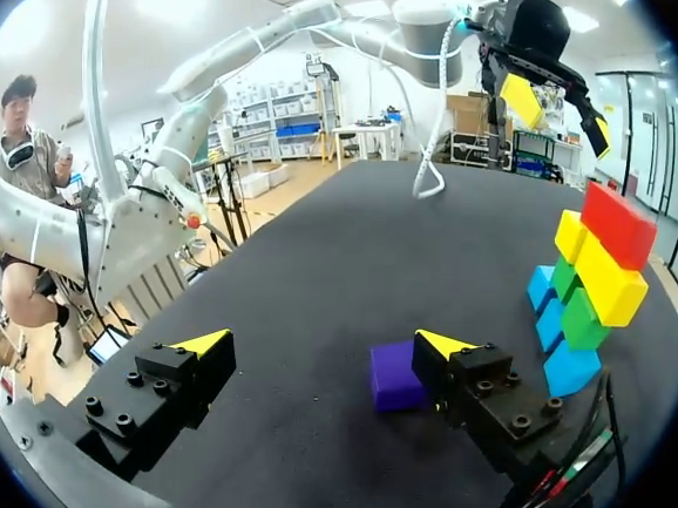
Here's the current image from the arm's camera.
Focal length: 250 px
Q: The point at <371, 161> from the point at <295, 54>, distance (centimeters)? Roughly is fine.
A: 445 centimeters.
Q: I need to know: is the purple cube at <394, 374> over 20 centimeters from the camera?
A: No.
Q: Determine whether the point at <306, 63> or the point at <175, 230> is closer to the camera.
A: The point at <175, 230>.
